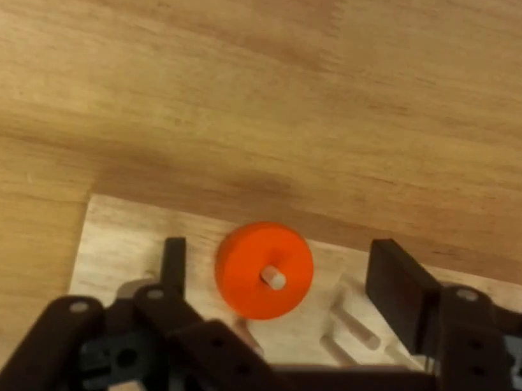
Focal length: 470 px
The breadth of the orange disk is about 4 centimetres.
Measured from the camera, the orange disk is 16 centimetres away.
